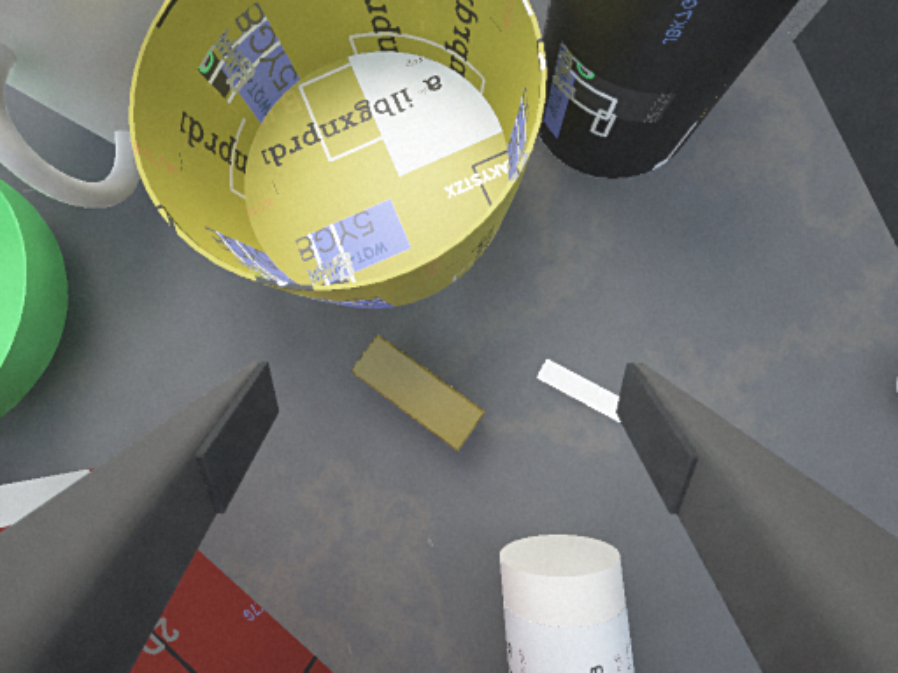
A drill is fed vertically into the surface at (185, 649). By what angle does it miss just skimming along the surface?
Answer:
0 deg.
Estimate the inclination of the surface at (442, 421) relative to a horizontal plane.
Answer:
0 deg.
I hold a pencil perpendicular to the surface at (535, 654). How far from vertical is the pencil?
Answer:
37 deg.
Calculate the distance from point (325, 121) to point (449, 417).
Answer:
5.9 inches.
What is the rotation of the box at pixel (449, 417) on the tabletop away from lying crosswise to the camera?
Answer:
36 deg.
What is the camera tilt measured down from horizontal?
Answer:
81 deg.
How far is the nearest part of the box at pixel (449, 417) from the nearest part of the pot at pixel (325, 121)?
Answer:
0.5 inches.
